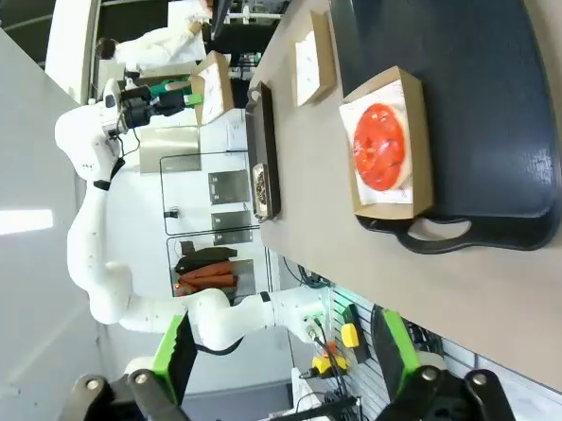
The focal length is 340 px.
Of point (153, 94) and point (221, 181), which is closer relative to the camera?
point (153, 94)

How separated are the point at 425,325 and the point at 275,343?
170.37 inches

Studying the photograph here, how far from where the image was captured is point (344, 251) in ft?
1.804

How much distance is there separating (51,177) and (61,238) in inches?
24.27

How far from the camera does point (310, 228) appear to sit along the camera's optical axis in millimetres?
696

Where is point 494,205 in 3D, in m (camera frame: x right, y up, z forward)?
(0.171, 0.005, 0.239)

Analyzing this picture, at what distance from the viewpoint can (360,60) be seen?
0.413 meters

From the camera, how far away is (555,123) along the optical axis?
0.516 feet

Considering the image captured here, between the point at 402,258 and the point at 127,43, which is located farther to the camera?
the point at 127,43

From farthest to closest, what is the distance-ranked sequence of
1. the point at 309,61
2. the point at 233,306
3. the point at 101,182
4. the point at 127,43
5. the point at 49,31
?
the point at 49,31
the point at 127,43
the point at 233,306
the point at 101,182
the point at 309,61

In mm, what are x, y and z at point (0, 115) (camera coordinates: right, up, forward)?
(-2044, 719, 1842)

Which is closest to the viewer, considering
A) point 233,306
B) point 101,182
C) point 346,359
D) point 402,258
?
point 402,258

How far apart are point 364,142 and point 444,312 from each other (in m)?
0.203

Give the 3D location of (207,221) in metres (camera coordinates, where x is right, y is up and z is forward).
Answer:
(-0.894, -0.136, 4.130)

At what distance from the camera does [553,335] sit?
0.599 feet

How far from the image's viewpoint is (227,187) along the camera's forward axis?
13.739 feet

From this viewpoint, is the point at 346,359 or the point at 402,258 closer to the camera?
the point at 402,258

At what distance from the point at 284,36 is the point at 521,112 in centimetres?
66.0

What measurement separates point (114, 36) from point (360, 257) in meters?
4.660

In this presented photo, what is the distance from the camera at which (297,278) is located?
1129mm

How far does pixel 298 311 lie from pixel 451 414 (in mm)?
955

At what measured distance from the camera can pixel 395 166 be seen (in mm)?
327

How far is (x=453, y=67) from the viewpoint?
0.260 meters
